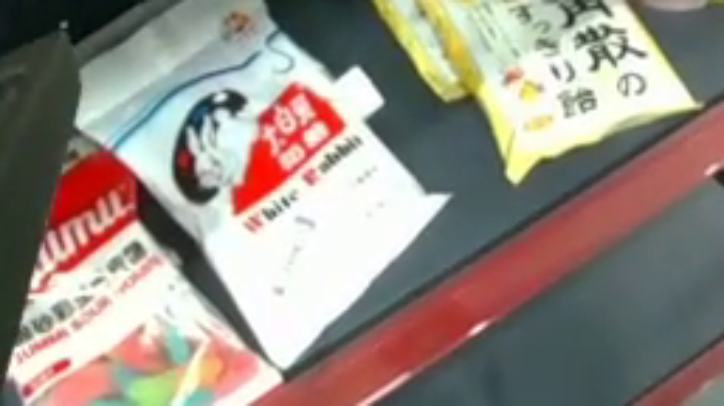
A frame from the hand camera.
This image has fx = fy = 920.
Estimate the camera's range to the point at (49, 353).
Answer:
20.2 in.
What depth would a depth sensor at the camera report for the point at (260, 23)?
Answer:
23.2 in.
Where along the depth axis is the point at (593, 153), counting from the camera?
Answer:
22.7 in.
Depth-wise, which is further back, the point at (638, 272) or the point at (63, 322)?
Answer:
The point at (638, 272).
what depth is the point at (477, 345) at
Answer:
37.6 in.
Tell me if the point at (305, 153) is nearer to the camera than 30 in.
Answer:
Yes.
